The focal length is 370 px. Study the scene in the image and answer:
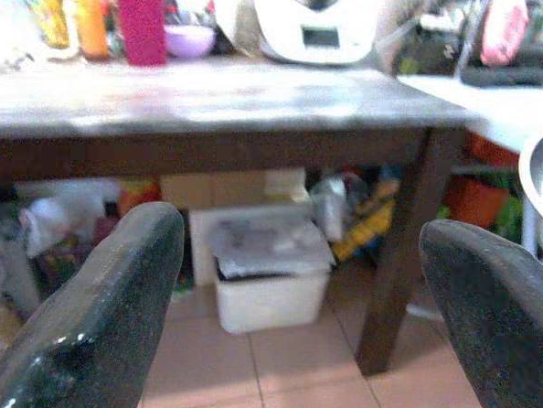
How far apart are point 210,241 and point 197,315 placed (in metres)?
0.255

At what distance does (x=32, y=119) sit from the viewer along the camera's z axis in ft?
1.474

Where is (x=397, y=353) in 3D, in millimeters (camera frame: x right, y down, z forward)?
(342, 406, 1007)

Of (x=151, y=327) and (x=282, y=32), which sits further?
(x=282, y=32)

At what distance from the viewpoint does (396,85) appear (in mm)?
715

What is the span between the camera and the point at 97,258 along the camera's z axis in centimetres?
7.1

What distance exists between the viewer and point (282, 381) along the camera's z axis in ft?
3.062

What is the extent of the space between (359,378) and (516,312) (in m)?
0.991

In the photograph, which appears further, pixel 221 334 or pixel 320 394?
pixel 221 334

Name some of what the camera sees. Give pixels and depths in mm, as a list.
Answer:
- white appliance (312,22): 847 mm
- red cup (142,22): 730 mm

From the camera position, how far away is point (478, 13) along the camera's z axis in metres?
0.844

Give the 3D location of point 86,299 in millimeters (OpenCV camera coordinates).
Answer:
(-30, 16, 62)

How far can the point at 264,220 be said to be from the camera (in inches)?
41.96

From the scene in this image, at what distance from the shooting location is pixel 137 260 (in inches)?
2.84

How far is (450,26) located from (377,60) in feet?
0.948

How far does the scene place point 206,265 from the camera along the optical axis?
3.741 feet

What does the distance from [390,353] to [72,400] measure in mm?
975
